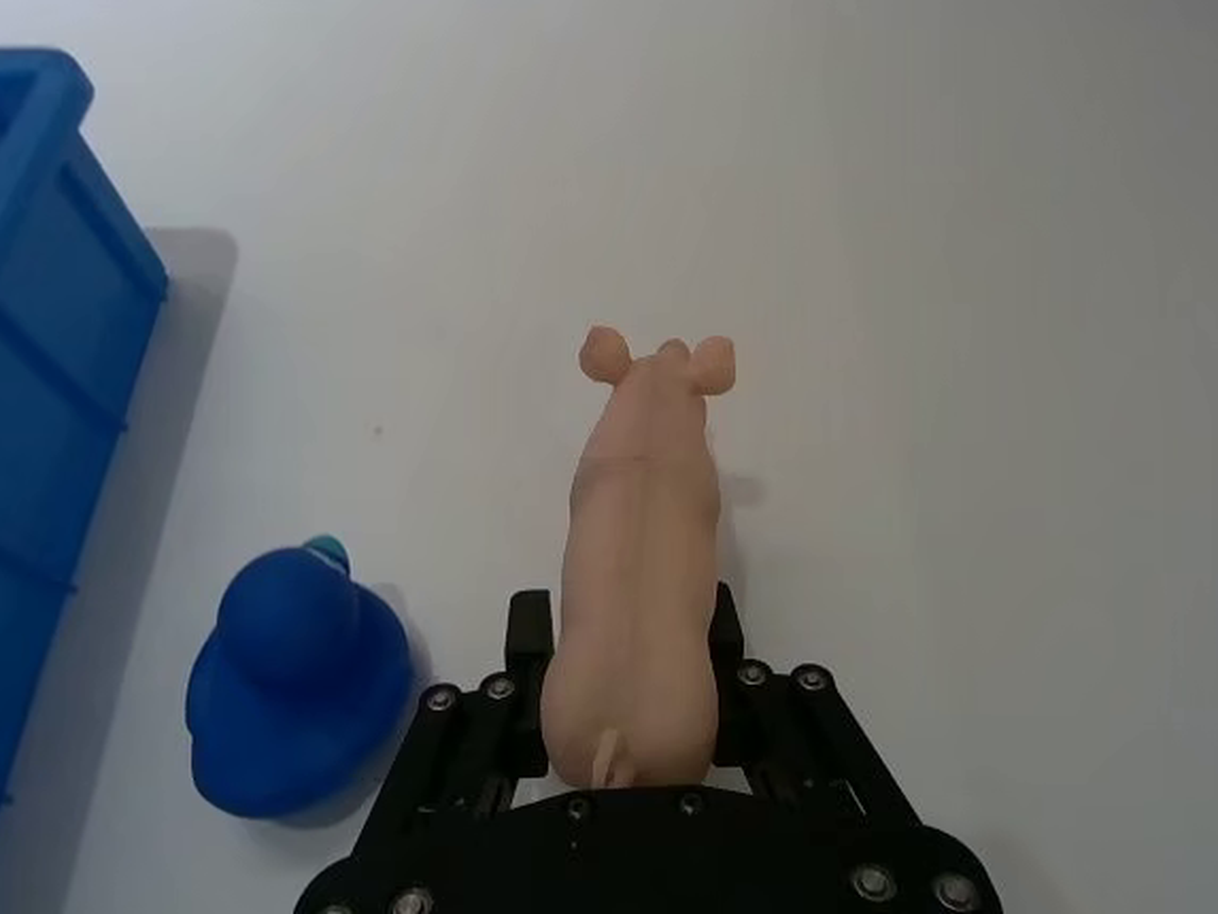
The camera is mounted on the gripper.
Question: How wide is the blue doll at pixel [305, 687], for grasping purposes, in mm? Reply in plain English.
Answer: That'd be about 44mm.

Question: Between the blue doll at pixel [305, 687] and the bench at pixel [983, 213], what's the distance, in mm? Reply in plain English.
Answer: Straight line: 244mm.

Question: What distance separates the box at pixel [5, 319] from the camera, in mm? Reply in plain English.
Answer: It's about 185mm away.

